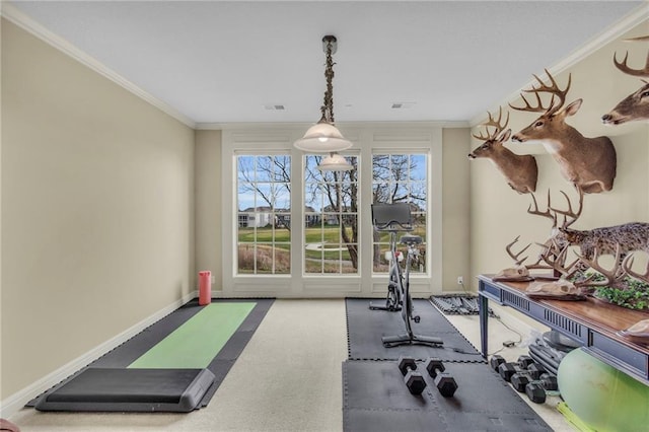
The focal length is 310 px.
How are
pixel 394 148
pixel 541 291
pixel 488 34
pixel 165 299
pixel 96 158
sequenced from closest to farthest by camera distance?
pixel 541 291, pixel 488 34, pixel 96 158, pixel 165 299, pixel 394 148

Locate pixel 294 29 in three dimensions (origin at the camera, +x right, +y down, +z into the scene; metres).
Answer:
(-0.25, -1.53, 2.58)

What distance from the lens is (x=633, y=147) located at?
2.44 m

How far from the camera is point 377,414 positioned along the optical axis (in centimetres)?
225

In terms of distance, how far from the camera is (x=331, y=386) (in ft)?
8.63

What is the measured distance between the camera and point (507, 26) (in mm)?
2553

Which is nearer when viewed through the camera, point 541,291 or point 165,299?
point 541,291

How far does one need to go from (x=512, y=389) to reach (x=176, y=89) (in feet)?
15.4

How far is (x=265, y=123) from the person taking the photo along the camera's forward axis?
5312 millimetres

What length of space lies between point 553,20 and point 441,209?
10.4 feet

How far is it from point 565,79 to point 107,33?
4293 millimetres

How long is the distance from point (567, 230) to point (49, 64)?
14.7ft

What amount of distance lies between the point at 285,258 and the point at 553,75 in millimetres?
4437

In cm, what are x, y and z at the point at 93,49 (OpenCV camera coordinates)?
(-214, -155, 290)

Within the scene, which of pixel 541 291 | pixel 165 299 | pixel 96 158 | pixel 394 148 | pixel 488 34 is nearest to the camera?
pixel 541 291

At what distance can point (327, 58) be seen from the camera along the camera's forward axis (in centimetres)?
284

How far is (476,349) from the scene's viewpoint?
334cm

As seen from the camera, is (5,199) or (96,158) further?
(96,158)

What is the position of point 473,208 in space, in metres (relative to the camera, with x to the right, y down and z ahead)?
(2.45, -0.13, 5.17)

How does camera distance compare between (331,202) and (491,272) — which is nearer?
(491,272)

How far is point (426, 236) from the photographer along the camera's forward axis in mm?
5465

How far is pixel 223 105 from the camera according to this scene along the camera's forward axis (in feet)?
14.6

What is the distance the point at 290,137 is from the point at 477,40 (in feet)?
10.6
